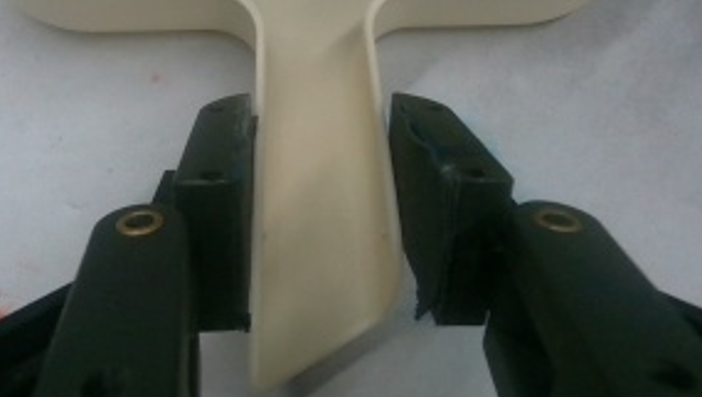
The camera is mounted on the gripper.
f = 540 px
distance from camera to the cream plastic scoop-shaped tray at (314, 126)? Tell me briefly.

Around 116 mm.

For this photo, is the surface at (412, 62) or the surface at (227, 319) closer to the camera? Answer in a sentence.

The nearer one is the surface at (227, 319).

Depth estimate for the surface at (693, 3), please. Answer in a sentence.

It's 152 mm away.

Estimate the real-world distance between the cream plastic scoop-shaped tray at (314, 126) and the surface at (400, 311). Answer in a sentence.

It's about 43 mm.

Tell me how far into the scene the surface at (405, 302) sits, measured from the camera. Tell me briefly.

About 110 mm.

